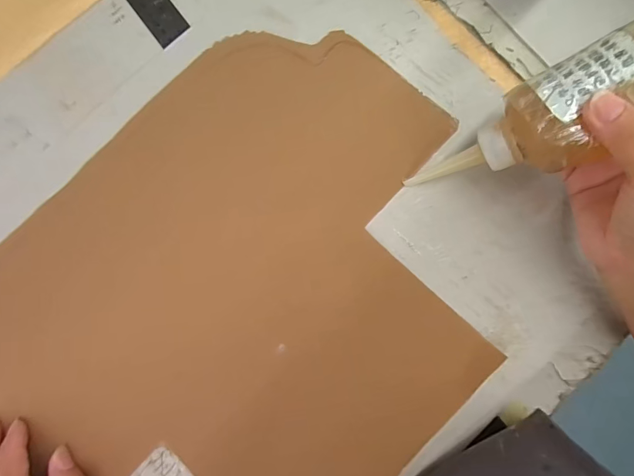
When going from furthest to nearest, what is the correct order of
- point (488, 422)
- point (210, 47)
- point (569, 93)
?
point (210, 47) → point (488, 422) → point (569, 93)

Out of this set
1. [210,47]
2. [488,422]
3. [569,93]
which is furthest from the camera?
[210,47]

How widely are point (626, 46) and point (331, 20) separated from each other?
19.4cm

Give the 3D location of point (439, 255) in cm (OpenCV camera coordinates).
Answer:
(9.0, 1.2, 29.0)

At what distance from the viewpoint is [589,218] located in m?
0.258

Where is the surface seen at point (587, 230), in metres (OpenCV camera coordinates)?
(0.172, -0.005, 0.257)

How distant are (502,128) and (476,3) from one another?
13.3cm

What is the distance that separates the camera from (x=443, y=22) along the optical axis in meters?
0.308

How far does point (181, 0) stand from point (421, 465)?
39.1 cm

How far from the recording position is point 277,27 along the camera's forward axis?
0.997 feet

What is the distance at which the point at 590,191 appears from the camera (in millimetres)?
265

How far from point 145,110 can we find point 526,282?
31.3cm

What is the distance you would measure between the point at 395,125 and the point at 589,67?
120 mm

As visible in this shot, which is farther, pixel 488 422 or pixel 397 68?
pixel 397 68

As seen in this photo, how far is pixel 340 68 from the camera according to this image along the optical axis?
0.987 ft

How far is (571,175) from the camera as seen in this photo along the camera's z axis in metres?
0.275

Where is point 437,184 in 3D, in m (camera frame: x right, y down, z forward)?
(0.088, -0.041, 0.291)

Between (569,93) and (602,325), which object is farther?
(602,325)

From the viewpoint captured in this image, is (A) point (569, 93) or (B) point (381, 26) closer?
(A) point (569, 93)

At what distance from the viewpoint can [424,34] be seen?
1.006 ft

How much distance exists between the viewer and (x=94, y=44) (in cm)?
30.0

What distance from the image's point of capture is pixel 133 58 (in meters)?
0.301

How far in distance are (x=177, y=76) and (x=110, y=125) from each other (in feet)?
0.217
